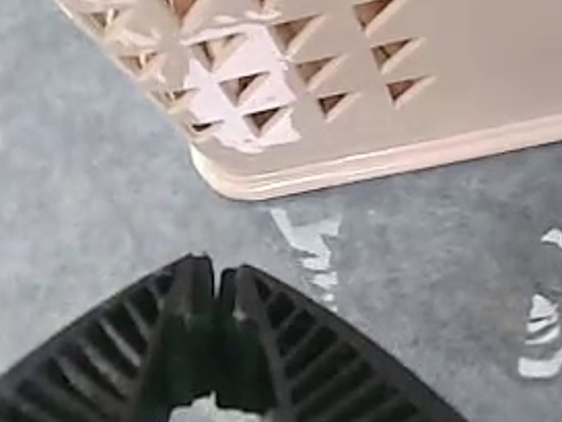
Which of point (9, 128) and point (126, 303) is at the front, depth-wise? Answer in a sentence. The closer one is point (126, 303).
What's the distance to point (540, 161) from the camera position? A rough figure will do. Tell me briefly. Somewhere near 22 centimetres.
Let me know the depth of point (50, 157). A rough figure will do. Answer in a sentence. Point (50, 157) sits about 26 centimetres away.
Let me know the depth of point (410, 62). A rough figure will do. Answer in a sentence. That's 18 centimetres.
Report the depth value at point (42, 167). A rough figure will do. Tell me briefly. Roughly 26 centimetres.
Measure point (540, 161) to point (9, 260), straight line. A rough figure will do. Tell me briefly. 14 centimetres or so.
